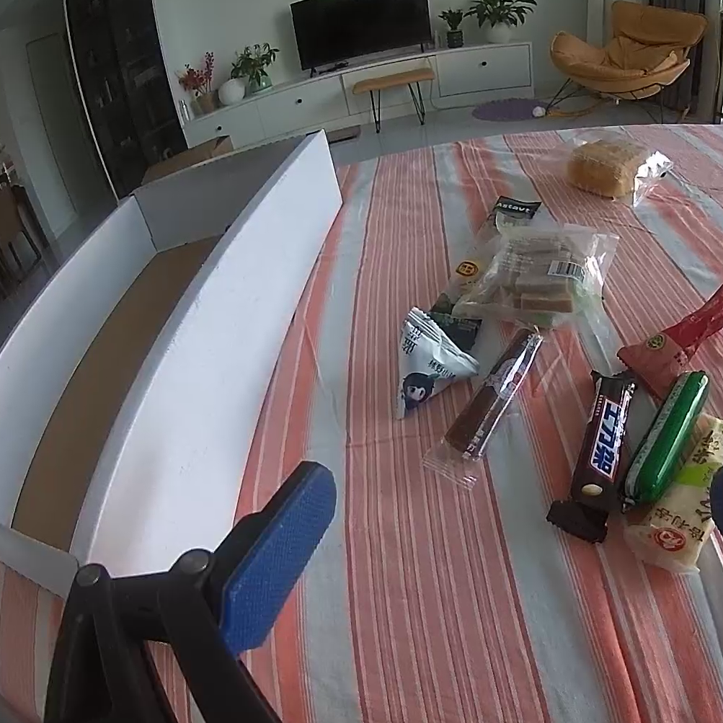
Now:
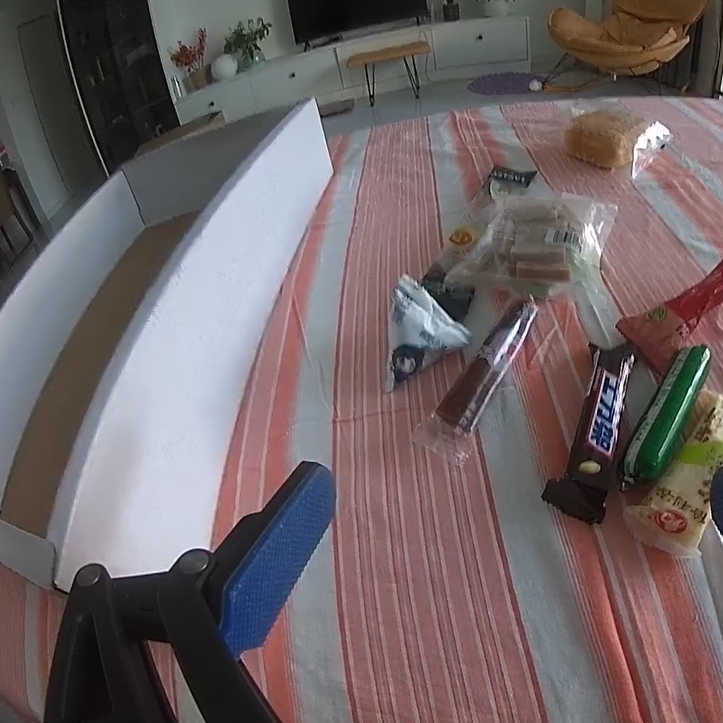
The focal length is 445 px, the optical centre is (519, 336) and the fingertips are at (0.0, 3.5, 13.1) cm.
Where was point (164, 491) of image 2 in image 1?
[183, 510]
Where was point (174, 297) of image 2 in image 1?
[191, 325]
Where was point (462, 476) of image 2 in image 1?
[470, 498]
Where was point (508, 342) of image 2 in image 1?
[514, 371]
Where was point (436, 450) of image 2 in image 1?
[445, 474]
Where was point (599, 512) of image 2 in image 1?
[601, 532]
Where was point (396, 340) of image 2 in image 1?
[407, 369]
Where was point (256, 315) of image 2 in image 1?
[270, 344]
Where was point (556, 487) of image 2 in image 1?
[561, 509]
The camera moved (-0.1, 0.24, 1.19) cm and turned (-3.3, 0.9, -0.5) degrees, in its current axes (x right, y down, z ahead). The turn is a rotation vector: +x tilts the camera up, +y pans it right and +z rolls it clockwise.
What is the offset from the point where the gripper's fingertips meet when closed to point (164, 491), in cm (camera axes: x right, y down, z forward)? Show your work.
Same point in image 1: (183, 510)
Lens distortion: too large to triangulate
Depth by eye ≈ 15.8 cm
Right of the camera ≈ -17.6 cm
Down from the camera ≈ 7.7 cm
Offset = (right, down, depth) - fingertips = (-17.6, 7.7, 15.8) - (0.0, 3.5, 13.1) = (-17.6, 4.2, 2.7) cm
Would the fingertips close on that exact spot? no
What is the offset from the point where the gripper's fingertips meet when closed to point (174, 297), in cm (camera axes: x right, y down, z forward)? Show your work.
Same point in image 1: (191, 325)
Lens distortion: too large to triangulate
Depth by eye ≈ 18.5 cm
Right of the camera ≈ -18.6 cm
Down from the camera ≈ -2.1 cm
Offset = (right, down, depth) - fingertips = (-18.6, -2.1, 18.5) - (0.0, 3.5, 13.1) = (-18.6, -5.6, 5.4) cm
Would the fingertips close on that exact spot? no
